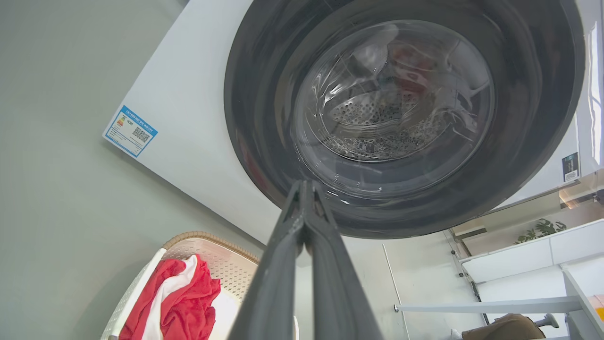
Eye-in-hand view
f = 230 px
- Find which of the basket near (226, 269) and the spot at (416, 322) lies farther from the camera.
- The spot at (416, 322)
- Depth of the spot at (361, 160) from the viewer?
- About 43.0 centimetres
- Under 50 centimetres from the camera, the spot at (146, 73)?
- Yes
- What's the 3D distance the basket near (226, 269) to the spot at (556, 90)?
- About 57.0 centimetres
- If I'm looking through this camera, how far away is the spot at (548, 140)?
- About 29.0 centimetres
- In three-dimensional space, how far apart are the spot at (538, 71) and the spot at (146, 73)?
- About 49.2 centimetres
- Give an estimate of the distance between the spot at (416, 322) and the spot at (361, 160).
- About 125.2 centimetres
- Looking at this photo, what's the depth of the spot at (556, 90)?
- About 25.1 centimetres
